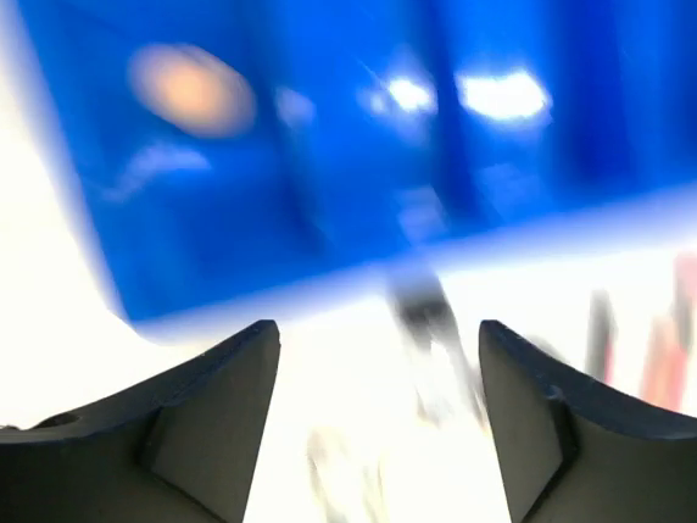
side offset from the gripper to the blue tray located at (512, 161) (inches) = right by 3
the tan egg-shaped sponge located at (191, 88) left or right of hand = left
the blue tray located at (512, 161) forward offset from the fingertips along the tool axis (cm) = 15
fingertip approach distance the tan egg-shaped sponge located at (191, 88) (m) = 0.15
